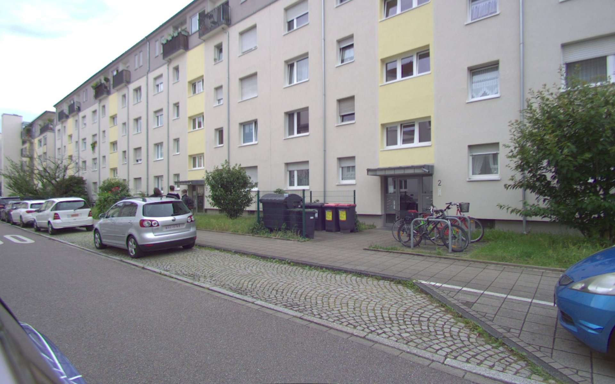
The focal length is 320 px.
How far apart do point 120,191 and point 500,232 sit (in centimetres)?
2633

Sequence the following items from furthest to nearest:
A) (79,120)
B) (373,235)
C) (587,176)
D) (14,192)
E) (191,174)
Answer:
(14,192)
(79,120)
(191,174)
(373,235)
(587,176)

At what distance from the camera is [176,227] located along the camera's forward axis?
28.7ft

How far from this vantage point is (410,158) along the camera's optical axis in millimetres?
12792

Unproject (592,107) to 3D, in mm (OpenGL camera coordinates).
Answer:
(5792, 1617, -6389)

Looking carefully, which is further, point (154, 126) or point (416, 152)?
point (154, 126)

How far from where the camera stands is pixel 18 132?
2320 inches

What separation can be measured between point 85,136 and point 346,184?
3873 centimetres

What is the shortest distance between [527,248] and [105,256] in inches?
423

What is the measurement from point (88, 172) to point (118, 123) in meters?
10.4

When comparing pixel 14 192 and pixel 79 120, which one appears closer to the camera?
pixel 79 120

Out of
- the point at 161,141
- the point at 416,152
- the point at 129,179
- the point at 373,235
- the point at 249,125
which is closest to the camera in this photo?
the point at 373,235

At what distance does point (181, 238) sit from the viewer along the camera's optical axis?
28.6 feet

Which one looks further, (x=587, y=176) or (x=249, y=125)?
(x=249, y=125)

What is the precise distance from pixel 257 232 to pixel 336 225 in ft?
9.75

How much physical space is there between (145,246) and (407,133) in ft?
42.2

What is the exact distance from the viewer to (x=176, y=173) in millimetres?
24946

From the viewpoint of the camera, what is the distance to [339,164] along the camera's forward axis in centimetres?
1519

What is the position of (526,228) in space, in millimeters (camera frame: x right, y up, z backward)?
(7291, -1184, -10413)

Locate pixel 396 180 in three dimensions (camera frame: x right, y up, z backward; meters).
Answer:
(3.93, 0.45, -13.45)

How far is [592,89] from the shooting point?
6016 mm

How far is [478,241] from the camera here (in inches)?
352

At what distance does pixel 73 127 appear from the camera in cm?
4285
